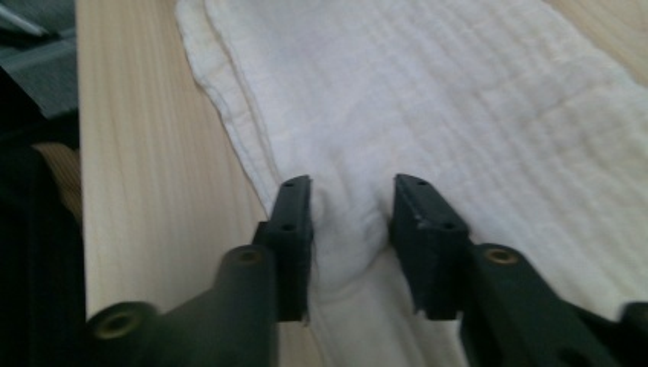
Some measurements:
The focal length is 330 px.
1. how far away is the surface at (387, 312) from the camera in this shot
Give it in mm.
83 mm
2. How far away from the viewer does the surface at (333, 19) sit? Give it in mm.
149 mm
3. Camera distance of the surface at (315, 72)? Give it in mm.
127 mm
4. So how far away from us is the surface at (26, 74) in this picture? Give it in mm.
1068 mm
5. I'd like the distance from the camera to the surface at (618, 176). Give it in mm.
95 mm
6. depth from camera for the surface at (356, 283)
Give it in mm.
87 mm
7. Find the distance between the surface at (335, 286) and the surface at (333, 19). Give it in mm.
118 mm
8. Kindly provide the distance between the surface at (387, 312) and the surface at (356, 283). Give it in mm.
10 mm
